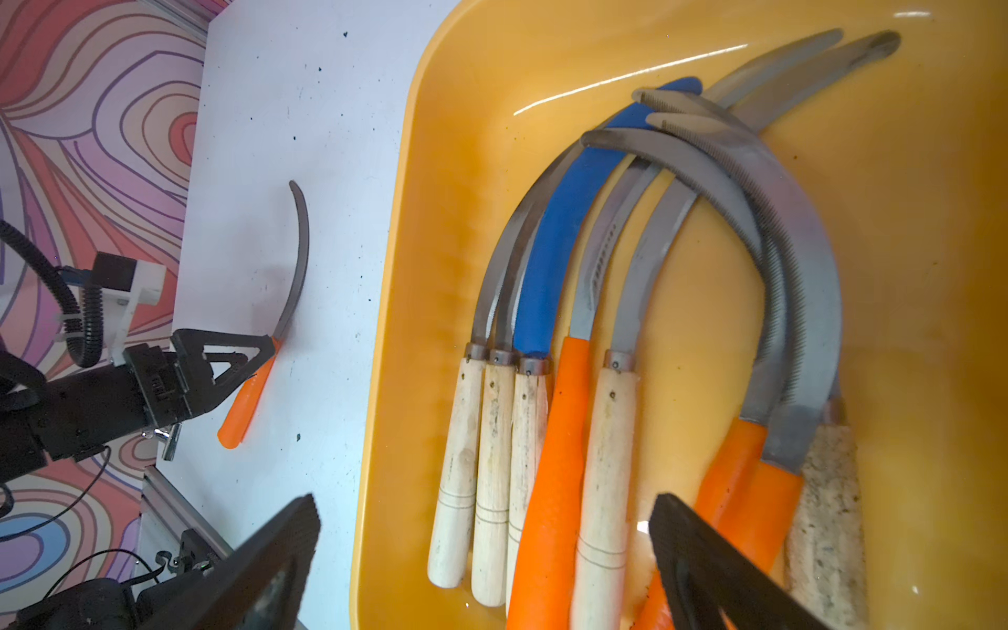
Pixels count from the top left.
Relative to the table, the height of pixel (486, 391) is 1 inch.
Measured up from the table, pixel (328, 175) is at 0 inches.
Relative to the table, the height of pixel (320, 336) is 0 inches.
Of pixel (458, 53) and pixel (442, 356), pixel (442, 356) is lower.
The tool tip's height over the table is 5 inches.
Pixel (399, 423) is 2 inches above the table.
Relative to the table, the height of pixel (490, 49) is 2 inches.
